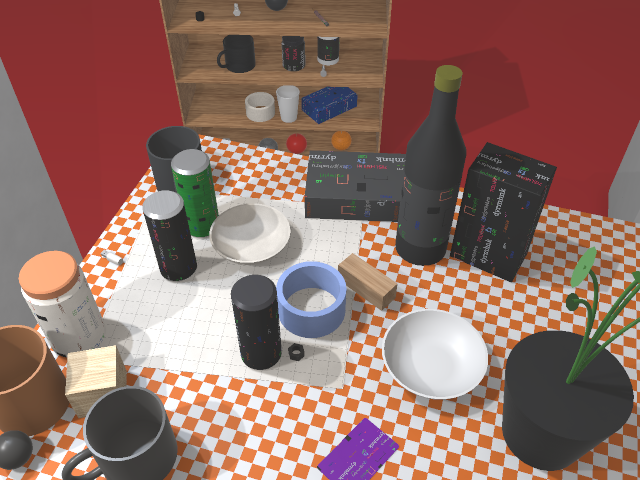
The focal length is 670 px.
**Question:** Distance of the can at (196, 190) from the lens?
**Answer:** 92.9cm

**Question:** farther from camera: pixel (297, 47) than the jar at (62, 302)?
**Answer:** yes

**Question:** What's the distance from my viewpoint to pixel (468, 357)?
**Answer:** 85.0cm

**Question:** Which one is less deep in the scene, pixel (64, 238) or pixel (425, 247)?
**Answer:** pixel (425, 247)

